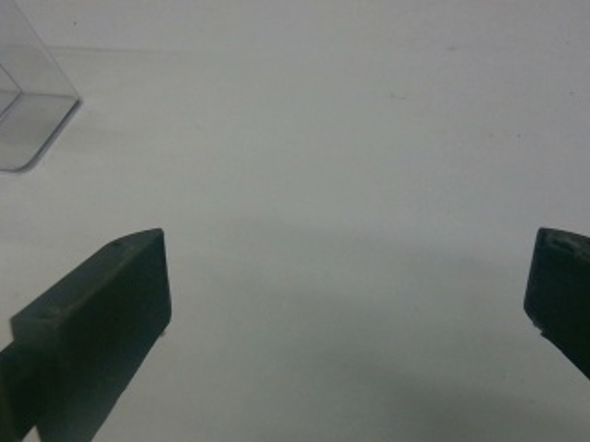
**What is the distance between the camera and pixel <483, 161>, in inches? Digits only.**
6.9

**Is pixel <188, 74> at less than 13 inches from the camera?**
Yes.

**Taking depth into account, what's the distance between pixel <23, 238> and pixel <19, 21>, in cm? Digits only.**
10.5

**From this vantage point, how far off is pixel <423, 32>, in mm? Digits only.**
232

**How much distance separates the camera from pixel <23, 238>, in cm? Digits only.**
18.3

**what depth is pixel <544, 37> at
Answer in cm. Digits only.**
21.8

